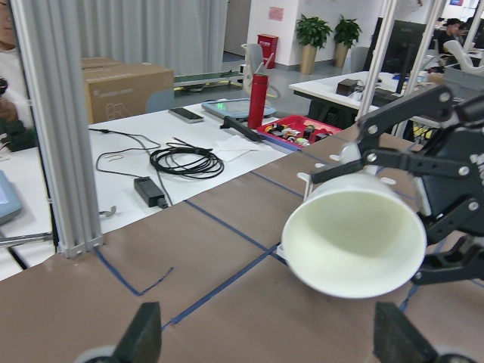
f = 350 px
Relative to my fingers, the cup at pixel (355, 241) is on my right.
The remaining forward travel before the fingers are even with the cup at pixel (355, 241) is 147 mm.
